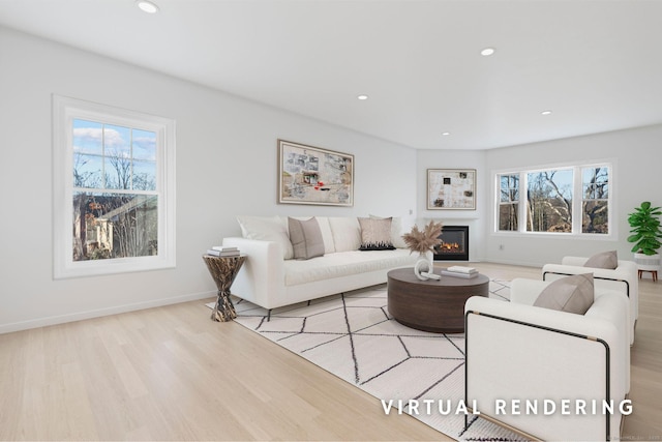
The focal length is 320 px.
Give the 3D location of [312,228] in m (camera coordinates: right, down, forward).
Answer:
(-0.22, 0.09, 3.97)

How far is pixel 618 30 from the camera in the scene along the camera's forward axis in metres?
2.55

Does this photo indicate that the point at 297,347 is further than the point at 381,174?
No

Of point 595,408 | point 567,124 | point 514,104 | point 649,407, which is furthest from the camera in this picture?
point 567,124

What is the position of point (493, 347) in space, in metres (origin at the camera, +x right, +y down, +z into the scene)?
(0.69, 0.54, 1.36)

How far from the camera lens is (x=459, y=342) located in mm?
2518

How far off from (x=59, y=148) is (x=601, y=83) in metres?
5.56

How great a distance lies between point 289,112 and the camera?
4648mm

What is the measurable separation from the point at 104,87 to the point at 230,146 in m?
1.35

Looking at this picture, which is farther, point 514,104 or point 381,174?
point 381,174

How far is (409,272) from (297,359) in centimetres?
153

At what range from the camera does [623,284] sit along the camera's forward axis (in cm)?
231

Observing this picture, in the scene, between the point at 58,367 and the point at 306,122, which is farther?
the point at 306,122

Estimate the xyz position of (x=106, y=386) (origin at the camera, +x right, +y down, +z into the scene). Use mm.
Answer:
(-1292, 951, 1835)

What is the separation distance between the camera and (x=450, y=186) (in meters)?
7.17

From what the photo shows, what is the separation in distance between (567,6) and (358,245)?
3.44m

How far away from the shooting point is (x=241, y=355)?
226cm

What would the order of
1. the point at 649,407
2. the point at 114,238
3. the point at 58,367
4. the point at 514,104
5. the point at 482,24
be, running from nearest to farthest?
the point at 649,407
the point at 58,367
the point at 482,24
the point at 114,238
the point at 514,104

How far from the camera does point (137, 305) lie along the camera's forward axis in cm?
329

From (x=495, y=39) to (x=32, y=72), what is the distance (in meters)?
3.98

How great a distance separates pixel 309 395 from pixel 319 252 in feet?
7.28

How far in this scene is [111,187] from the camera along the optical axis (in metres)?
3.29

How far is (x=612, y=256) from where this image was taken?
8.54ft
